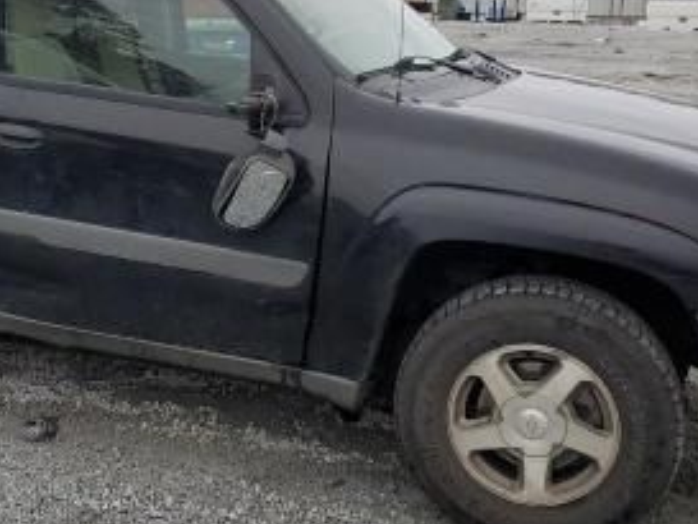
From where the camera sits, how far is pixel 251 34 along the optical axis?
3.69 metres

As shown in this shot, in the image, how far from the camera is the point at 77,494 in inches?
146

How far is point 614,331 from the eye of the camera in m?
3.40

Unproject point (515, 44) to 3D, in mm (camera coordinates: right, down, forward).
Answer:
(4708, -6242, 35216)

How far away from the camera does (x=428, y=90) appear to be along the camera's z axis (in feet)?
12.8

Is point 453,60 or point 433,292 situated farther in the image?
point 453,60

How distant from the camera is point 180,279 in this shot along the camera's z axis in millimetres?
3719

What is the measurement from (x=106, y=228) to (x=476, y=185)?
1.17 m

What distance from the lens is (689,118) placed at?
428cm

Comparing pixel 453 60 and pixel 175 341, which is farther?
pixel 453 60

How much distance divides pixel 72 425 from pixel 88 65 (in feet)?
4.26

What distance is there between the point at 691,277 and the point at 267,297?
1202 mm

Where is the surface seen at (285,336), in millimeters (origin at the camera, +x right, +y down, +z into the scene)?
(-198, 225, 3681)

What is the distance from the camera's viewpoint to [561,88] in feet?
14.8

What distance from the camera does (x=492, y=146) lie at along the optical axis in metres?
3.50

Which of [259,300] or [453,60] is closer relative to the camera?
[259,300]

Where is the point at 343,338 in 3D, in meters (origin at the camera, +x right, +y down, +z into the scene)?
(-0.02, 0.23, 3.64)

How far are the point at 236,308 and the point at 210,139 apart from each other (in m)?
0.52

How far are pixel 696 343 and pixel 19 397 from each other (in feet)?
7.90

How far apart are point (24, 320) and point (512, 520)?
1.69 m

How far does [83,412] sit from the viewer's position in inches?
172
